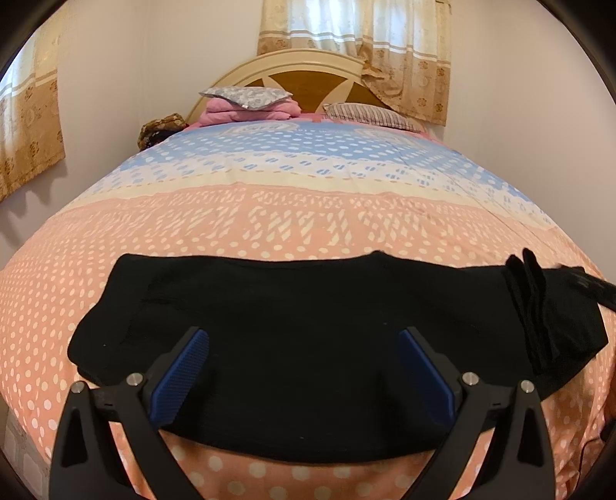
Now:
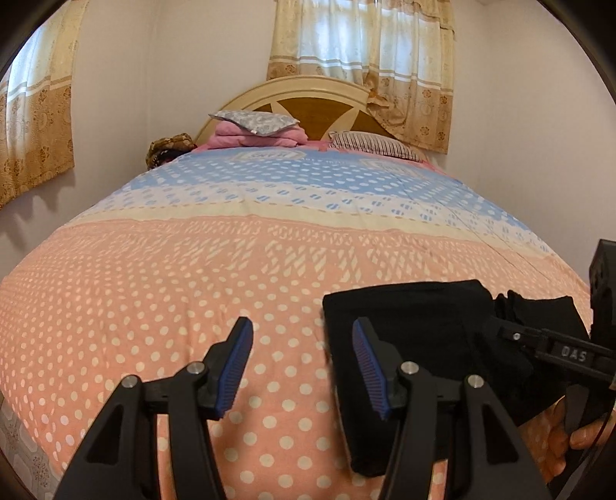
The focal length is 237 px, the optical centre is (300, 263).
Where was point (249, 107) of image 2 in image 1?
[240, 83]
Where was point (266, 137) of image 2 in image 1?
[258, 111]
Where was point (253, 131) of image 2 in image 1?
[244, 105]
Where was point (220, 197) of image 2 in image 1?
[207, 168]
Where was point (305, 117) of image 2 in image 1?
[298, 90]
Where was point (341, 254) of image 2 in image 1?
[330, 217]
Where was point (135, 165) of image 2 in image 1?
[127, 149]
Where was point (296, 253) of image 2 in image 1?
[281, 217]
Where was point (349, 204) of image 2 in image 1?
[341, 169]
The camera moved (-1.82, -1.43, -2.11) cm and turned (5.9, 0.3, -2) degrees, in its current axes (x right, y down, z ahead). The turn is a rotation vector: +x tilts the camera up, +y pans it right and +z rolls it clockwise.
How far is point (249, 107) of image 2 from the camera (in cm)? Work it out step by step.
Match in image 1: (240, 83)
Lens distortion: too large to triangulate
Estimated depth ≈ 146.8 cm
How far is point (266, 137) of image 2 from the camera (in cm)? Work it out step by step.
Match in image 1: (258, 111)
Lens distortion: too large to triangulate
Estimated depth ≈ 119.2 cm
